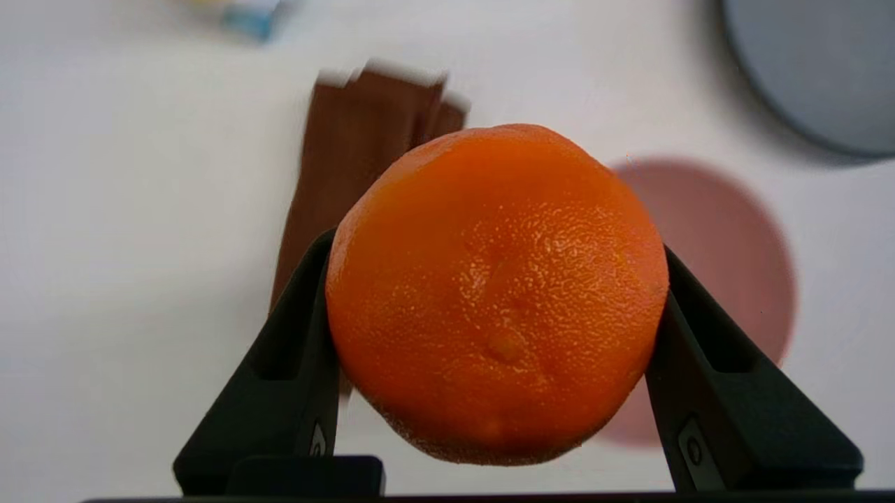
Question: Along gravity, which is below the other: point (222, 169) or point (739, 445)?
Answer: Point (222, 169)

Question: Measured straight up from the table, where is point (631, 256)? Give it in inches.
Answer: 8.2 inches

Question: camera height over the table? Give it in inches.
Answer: 11.2 inches

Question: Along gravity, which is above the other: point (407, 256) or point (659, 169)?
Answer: Point (407, 256)

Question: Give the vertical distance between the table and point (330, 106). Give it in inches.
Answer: 1.3 inches

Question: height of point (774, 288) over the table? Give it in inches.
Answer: 2.4 inches

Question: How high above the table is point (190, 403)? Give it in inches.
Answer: 0.0 inches

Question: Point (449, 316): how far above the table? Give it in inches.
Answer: 8.4 inches

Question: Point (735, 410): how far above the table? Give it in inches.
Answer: 8.7 inches

